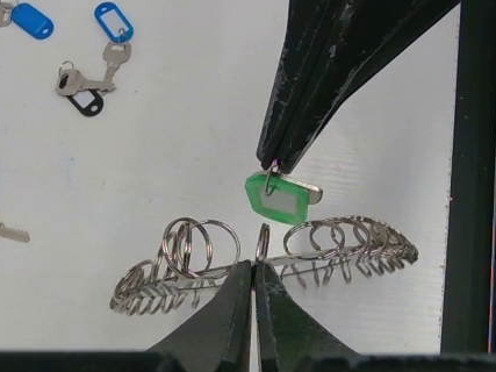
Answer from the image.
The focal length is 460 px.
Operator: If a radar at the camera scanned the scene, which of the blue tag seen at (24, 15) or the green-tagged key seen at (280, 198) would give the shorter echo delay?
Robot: the green-tagged key
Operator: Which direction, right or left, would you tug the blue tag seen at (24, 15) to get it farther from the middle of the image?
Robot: left
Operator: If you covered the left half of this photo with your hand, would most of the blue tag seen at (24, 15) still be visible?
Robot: no
